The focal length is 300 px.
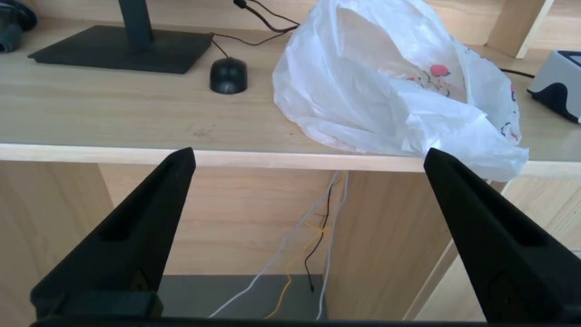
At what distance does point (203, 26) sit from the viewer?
2.255ft

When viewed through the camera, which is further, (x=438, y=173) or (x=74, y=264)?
(x=438, y=173)

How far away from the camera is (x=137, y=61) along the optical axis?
1.492 feet

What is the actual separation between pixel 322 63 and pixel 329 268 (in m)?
0.928

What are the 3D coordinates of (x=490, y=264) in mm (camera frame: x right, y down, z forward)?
(60, 29, 89)

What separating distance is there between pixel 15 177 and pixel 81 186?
0.210 m

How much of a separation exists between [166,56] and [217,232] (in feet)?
2.444

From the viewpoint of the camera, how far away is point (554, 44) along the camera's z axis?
0.771 m

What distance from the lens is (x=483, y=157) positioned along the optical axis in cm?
22.0

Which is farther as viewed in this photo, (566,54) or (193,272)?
(193,272)

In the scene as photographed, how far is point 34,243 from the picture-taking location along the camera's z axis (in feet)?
2.209

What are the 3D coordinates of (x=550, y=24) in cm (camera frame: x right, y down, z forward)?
(64.5, -35.9, 73.9)

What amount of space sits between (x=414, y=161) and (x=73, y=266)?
297 mm

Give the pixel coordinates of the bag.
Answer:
[398, 82]

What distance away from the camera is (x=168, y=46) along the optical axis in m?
0.515

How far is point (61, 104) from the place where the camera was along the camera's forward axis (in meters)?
0.347

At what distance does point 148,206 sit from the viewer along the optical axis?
0.305 ft

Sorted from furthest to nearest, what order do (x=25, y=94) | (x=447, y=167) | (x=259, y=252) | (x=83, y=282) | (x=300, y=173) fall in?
(x=259, y=252) > (x=300, y=173) > (x=25, y=94) > (x=447, y=167) > (x=83, y=282)
